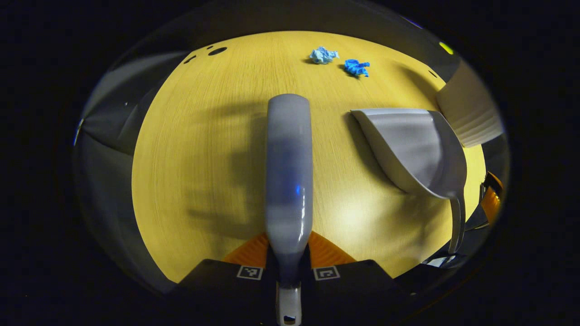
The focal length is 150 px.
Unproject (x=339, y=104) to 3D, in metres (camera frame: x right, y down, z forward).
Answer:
(0.068, -0.095, 0.174)

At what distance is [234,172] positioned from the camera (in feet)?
0.495

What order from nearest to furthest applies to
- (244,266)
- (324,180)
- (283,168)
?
(244,266)
(283,168)
(324,180)

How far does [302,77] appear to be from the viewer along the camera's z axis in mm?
183

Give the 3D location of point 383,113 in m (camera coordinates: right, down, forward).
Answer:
(0.143, -0.090, 0.174)

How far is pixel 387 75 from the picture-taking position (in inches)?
7.95

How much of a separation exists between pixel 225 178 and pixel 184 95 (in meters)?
0.198

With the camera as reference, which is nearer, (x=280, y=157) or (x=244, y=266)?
(x=244, y=266)

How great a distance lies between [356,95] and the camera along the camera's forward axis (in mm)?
181

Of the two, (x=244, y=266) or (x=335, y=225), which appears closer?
(x=244, y=266)

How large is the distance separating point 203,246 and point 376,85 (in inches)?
15.38

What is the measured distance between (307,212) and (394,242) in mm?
163

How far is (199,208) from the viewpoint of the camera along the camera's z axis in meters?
0.140

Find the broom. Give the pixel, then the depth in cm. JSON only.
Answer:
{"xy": [288, 167], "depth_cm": 11.1}

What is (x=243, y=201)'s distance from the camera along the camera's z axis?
145 millimetres

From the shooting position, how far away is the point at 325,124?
0.167 meters

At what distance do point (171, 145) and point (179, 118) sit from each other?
52 mm

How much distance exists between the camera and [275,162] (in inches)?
4.39
